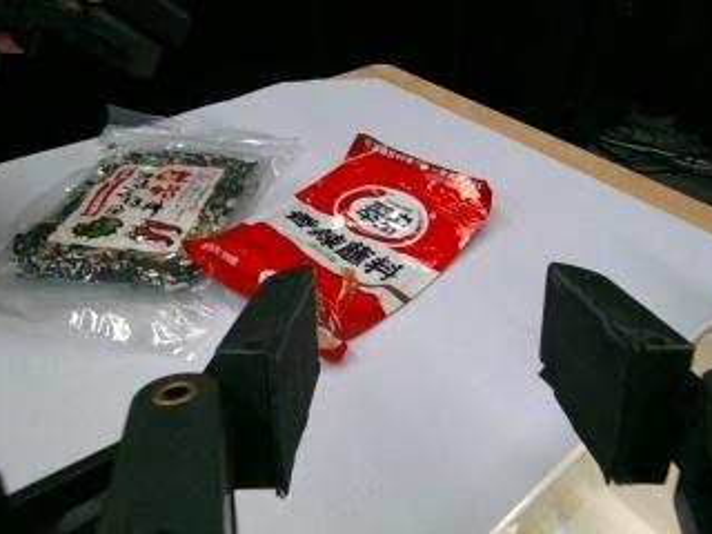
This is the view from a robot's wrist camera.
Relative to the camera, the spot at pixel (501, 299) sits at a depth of thirty-four centimetres.
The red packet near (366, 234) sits thirty-nine centimetres from the camera.
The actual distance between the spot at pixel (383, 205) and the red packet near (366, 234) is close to four centimetres.
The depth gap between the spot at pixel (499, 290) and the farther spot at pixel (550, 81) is one hundred sixteen centimetres.
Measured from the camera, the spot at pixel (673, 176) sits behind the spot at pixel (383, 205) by one hundred twenty centimetres.
